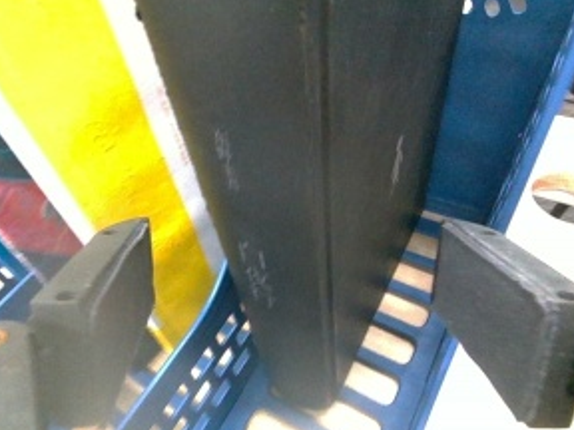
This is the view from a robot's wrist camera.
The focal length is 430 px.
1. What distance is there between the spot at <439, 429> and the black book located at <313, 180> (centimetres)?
17.5
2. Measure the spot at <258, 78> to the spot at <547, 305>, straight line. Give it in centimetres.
6.1
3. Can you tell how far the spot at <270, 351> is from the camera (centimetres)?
17.9
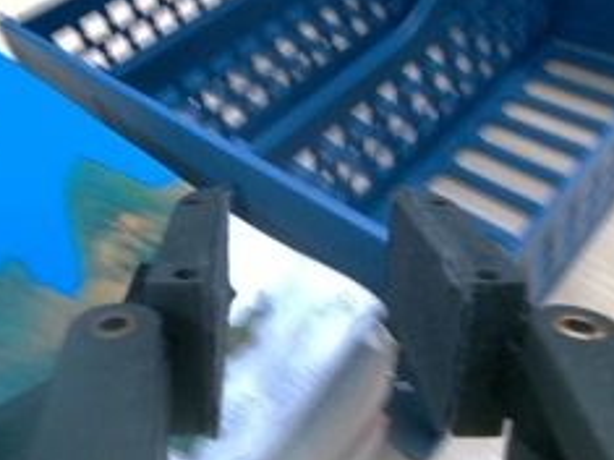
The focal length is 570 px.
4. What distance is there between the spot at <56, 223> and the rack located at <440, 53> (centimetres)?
18.3
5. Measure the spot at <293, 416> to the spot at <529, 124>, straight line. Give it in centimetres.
23.9
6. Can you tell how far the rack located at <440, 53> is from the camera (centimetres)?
25.8
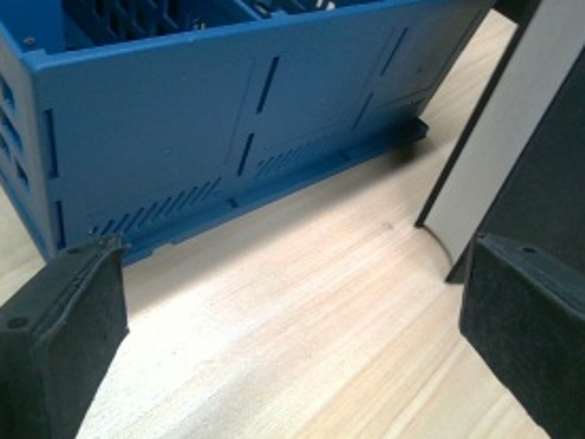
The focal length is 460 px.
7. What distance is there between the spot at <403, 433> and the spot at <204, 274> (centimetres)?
10.1
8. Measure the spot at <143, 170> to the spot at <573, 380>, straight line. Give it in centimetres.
13.6
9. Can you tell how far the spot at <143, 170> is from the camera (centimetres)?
15.9
